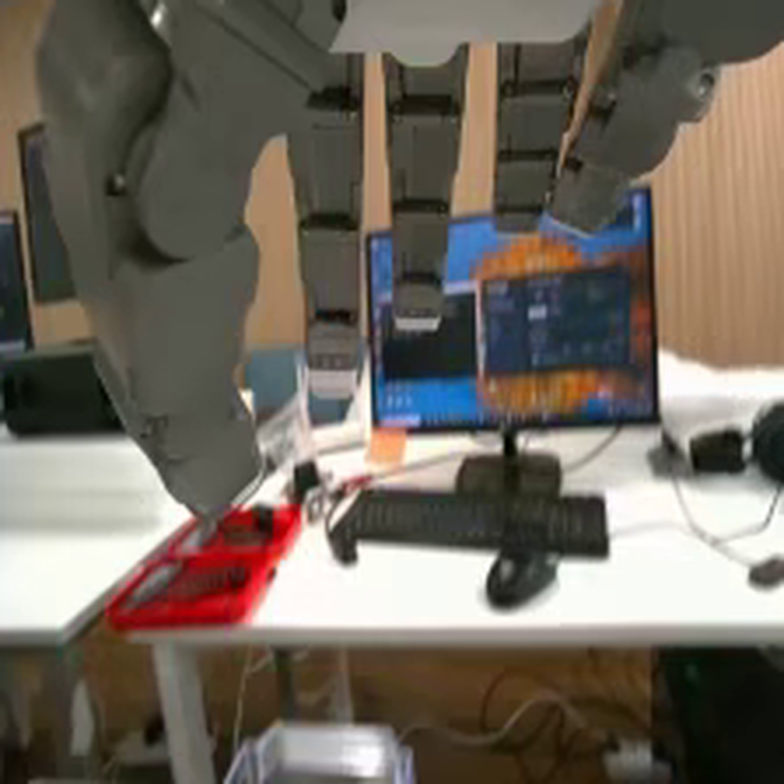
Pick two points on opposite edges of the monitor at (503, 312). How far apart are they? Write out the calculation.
Real size: about 52.7 cm
Opposite edges: (372, 317), (652, 307)
Size in the image = sqrt((652 - 372)^2 + (317 - 307)^2) = 280 px
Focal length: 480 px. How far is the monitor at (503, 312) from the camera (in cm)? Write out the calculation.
Depth = focal length * real size / size in the image = 480 * 52.7 / 280 = 90.3 cm
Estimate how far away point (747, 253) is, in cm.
215.5
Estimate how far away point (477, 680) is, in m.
1.701
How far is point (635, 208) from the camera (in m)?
0.845
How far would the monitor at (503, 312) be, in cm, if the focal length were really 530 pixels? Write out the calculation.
Depth = focal length * real size / size in the image = 530 * 52.7 / 280 = 99.8 cm
